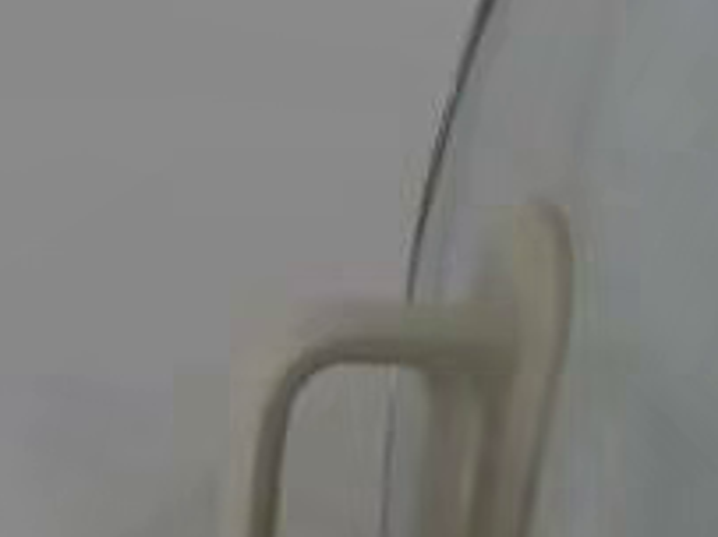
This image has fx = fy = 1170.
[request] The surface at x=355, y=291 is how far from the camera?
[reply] 52.6 centimeters
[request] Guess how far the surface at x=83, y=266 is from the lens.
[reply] 50.6 centimeters
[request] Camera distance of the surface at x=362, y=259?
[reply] 52.1 centimeters
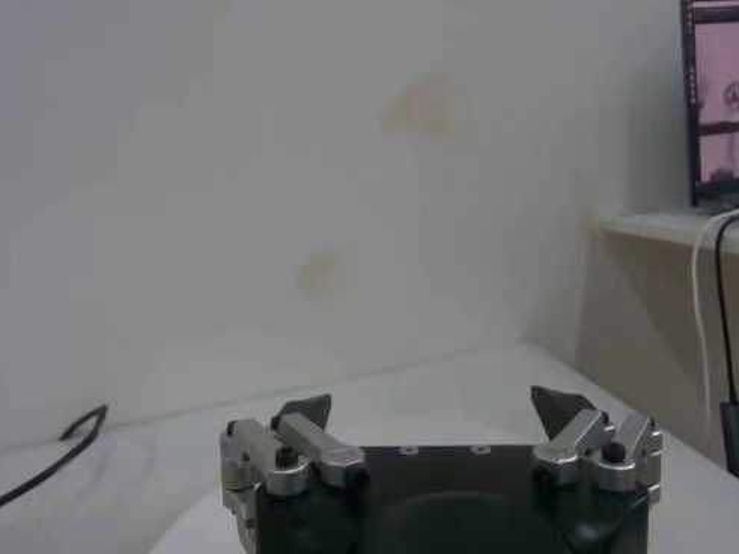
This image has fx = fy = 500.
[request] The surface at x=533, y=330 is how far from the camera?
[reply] 69.5 centimeters
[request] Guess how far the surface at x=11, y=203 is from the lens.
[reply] 54.2 centimeters
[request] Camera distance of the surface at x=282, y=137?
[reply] 58.1 centimeters
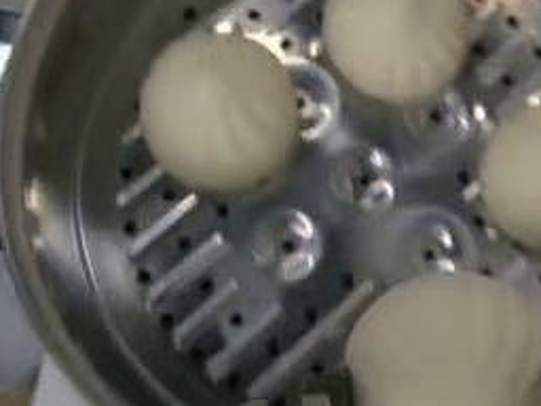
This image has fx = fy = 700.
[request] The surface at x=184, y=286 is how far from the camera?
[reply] 36.0 centimeters
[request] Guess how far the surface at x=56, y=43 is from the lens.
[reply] 32.8 centimeters
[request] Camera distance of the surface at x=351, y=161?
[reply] 36.2 centimeters
